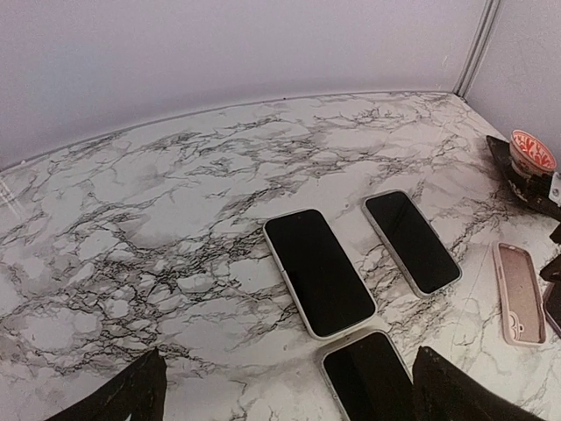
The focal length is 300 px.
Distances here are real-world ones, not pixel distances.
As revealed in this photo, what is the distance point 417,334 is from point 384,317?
0.043 meters

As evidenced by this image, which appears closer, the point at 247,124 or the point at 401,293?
the point at 401,293

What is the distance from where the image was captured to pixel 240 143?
452mm

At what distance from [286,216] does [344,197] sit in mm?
93

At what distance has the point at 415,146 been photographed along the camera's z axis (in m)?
0.490

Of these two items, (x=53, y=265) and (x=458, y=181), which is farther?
(x=458, y=181)

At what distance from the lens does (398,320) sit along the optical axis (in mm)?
286

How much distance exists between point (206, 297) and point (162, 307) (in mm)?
48

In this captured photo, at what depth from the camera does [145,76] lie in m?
0.443

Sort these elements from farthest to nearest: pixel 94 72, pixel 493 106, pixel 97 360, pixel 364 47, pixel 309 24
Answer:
pixel 493 106 > pixel 364 47 > pixel 309 24 > pixel 94 72 > pixel 97 360

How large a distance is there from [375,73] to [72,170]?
0.646 metres

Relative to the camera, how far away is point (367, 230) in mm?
360

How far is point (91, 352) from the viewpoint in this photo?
23.7cm

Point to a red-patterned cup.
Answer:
[532,151]

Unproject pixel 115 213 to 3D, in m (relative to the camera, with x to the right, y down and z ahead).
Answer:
(-0.227, -0.004, 0.349)

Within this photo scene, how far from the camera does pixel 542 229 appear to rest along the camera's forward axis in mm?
385

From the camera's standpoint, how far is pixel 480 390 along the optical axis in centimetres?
5.9

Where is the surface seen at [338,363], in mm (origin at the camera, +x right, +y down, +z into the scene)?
(48, 135, 247)
